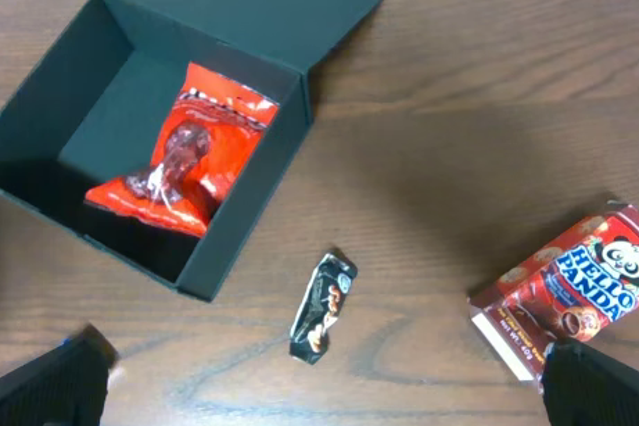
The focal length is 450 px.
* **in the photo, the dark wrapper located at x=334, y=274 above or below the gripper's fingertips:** above
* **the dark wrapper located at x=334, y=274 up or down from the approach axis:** down
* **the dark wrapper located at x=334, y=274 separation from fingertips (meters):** 0.255
